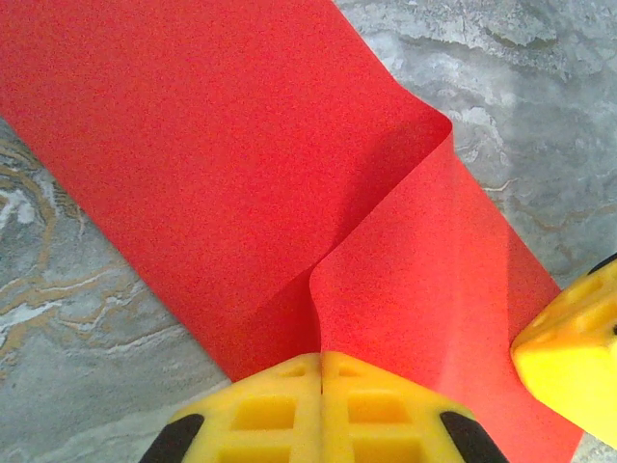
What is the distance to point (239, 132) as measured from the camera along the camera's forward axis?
0.100 m

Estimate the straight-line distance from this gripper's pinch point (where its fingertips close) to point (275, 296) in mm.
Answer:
22

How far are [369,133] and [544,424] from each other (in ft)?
0.341

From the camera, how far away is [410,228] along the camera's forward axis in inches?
4.38

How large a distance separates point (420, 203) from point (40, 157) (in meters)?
0.099

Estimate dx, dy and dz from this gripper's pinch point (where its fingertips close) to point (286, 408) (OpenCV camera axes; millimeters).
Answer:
(-6, -2, -22)

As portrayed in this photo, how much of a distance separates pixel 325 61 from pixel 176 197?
62mm

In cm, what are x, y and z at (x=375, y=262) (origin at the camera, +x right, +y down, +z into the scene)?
(1.7, 0.9, 10.6)

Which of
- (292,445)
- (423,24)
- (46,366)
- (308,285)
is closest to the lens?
(292,445)

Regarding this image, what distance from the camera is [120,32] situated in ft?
0.310

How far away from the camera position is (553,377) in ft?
0.334

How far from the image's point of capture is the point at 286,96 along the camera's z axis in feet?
0.354

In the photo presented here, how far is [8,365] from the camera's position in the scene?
76 mm

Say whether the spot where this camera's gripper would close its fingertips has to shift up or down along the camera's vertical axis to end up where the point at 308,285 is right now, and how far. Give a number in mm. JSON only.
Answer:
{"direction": "up", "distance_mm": 21}

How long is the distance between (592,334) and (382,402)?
6.0cm

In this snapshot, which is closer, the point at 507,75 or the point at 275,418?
the point at 275,418

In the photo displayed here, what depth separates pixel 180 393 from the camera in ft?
0.280

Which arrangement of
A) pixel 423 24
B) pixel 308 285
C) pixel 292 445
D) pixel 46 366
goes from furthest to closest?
pixel 423 24, pixel 308 285, pixel 46 366, pixel 292 445

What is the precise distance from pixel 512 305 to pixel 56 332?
0.413ft

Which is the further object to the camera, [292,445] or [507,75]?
[507,75]

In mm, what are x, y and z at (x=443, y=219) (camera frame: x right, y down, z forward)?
(40, -4, 116)

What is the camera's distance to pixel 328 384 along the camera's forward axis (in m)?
0.073

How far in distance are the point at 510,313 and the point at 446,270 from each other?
29 mm

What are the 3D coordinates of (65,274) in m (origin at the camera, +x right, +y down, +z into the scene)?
(-0.055, 0.009, 0.083)

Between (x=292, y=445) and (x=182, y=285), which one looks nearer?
(x=292, y=445)

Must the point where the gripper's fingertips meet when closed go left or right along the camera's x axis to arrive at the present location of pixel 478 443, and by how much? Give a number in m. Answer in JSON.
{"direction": "right", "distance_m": 0.023}

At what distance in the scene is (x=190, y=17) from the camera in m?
0.102
